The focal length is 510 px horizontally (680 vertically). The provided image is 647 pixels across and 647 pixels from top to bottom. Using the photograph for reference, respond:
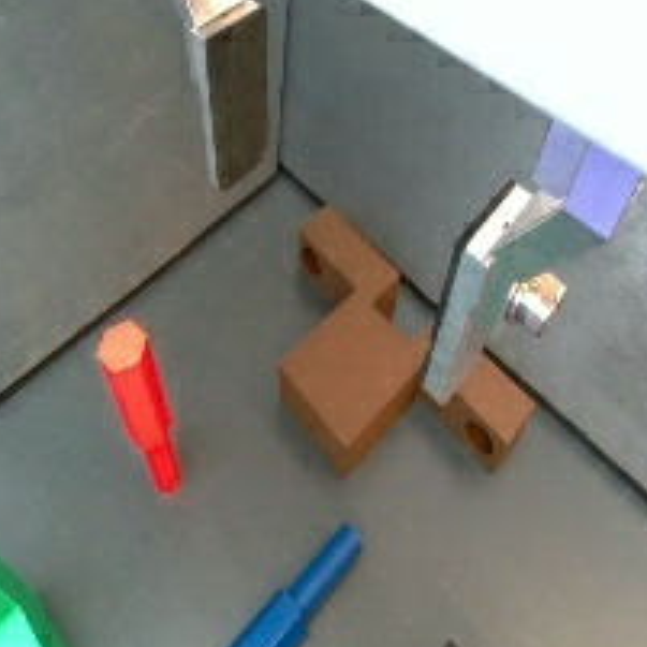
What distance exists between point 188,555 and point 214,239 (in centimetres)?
19.4

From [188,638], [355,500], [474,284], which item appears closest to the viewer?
[474,284]

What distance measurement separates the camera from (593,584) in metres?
0.283

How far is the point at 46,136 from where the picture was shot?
297 mm

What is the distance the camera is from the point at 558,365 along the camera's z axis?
322 millimetres

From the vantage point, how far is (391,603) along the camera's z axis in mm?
272

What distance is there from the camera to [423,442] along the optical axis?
0.321 m

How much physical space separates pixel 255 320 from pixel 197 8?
0.251 m

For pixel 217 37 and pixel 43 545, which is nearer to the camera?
pixel 217 37

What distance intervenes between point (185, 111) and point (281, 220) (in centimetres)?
9.9

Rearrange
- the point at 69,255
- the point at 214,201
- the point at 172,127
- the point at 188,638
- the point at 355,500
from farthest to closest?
the point at 214,201, the point at 172,127, the point at 69,255, the point at 355,500, the point at 188,638

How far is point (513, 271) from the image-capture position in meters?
0.107

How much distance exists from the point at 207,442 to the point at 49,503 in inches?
3.80

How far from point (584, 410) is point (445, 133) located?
155 millimetres

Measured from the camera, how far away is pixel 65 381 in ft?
1.083

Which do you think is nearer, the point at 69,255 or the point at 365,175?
the point at 69,255

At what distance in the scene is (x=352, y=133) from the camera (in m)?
0.363

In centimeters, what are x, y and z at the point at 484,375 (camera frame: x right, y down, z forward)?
(9.8, 2.4, 31.0)

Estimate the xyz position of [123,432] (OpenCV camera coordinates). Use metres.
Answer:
(-0.128, 0.052, 0.314)

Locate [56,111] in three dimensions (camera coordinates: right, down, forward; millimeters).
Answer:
(-160, -95, 296)

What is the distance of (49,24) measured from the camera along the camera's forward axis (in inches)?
10.89

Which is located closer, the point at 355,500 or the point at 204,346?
the point at 355,500

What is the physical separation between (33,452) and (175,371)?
95mm
